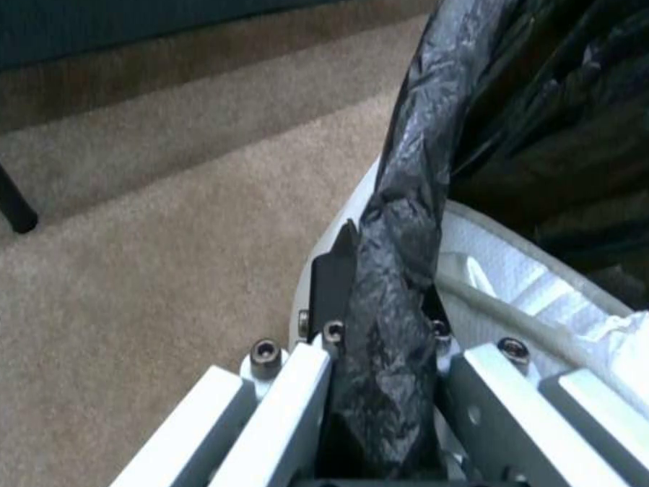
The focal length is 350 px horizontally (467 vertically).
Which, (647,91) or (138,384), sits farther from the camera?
(138,384)

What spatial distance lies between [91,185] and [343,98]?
415mm

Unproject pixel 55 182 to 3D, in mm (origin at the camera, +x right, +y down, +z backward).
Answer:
(-352, -60, -465)

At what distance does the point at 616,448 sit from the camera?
6.6 cm

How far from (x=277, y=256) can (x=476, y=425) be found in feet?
1.41

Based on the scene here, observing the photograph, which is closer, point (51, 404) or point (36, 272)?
point (51, 404)

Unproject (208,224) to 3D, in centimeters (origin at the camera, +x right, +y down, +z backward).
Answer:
(-16.1, -2.0, -49.5)

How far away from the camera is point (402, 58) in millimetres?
738

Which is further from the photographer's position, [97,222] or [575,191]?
[97,222]

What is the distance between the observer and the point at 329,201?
559 millimetres

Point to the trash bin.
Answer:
(425, 120)

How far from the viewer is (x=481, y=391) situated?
0.08 metres

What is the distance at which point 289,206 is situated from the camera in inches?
21.18

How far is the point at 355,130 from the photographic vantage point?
630mm

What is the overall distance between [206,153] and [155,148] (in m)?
0.07

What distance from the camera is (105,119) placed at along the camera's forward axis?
51.7 cm

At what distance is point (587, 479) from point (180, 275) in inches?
18.16

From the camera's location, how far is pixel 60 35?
0.31m
